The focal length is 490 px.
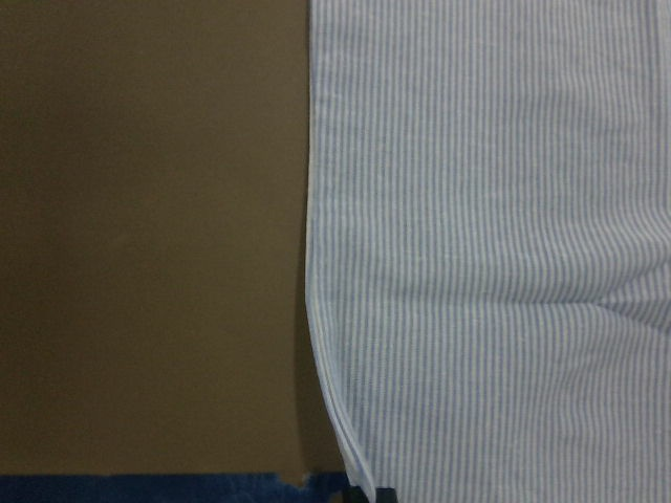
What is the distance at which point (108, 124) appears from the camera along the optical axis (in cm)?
16.2

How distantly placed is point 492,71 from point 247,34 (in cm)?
9.0

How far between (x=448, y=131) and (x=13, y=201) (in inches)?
5.83

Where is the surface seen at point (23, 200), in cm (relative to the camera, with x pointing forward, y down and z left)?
(15.6, -1.7, 10.1)

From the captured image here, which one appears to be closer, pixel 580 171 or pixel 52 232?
pixel 52 232

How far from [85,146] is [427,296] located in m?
0.125

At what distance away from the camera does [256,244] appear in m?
0.163

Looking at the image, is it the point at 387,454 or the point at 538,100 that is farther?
the point at 538,100

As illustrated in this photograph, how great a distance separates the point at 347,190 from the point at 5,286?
4.49 inches

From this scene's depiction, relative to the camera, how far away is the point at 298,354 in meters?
0.161

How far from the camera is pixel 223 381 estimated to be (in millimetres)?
157

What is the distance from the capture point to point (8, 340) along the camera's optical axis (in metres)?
0.151

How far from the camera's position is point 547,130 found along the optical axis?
0.181 metres

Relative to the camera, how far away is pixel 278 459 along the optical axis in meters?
0.157

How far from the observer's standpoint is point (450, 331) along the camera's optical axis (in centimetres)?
16.8

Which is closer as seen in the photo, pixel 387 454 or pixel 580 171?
pixel 387 454

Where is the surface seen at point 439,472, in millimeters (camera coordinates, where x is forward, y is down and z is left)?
(162, 72, -34)

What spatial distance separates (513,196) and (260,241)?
0.091 m

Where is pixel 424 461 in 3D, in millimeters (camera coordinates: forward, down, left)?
(162, 69, -29)

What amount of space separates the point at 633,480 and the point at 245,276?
0.501ft

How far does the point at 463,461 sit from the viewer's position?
16.3 cm
